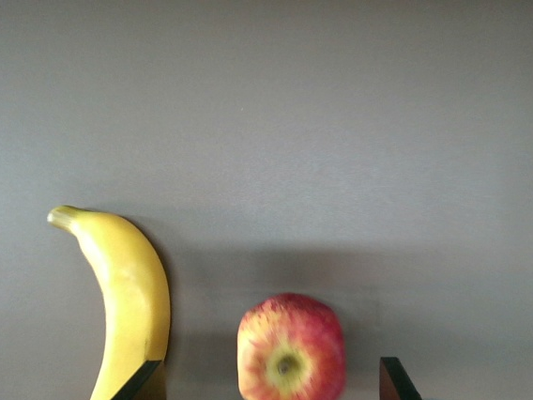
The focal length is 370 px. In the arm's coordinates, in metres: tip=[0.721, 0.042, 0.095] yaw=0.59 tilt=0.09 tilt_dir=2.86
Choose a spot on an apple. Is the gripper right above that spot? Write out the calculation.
Apple: at (292, 355)
Going straight down, the gripper lands at: (284, 337)
Gap right in the image ≈ 0.004 m
Gap up in the image ≈ -0.010 m
Image right, in the arm's axes = (cos(yaw), sin(yaw)) = (cos(0.59), sin(0.59)) = (0.831, 0.556)
Image up, in the arm's axes = (-sin(yaw), cos(yaw)) = (-0.556, 0.831)
Move = gap right × image right + gap up × image up = 0.004 × (0.831, 0.556) + (-0.010) × (-0.556, 0.831) = (0.009, -0.006) m
Target = tip + move = (0.721, 0.042) + (0.009, -0.006) = (0.730, 0.036) m
Distance to move = √(0.009² + (-0.006)²) = 0.011 m
Lined up (within 0.02 m)? 0.011 < 0.02, so yes
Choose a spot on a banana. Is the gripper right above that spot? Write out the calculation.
Banana: at (126, 300)
Going straight down, the gripper lands at: (284, 337)
Gap right in the image ≈ -0.104 m
Gap up in the image ≈ 0.017 m
Image right, in the arm's axes = (cos(yaw), sin(yaw)) = (cos(0.59), sin(0.59)) = (0.831, 0.556)
Image up, in the arm's axes = (-sin(yaw), cos(yaw)) = (-0.556, 0.831)
Move = gap right × image right + gap up × image up = -0.104 × (0.831, 0.556) + 0.017 × (-0.556, 0.831) = (-0.096, -0.044) m
Target = tip + move = (0.721, 0.042) + (-0.096, -0.044) = (0.625, -0.002) m
Distance to move = √((-0.096)² + (-0.044)²) = 0.106 m
Lined up (within 0.02 m)? 0.106 ≥ 0.02, so no
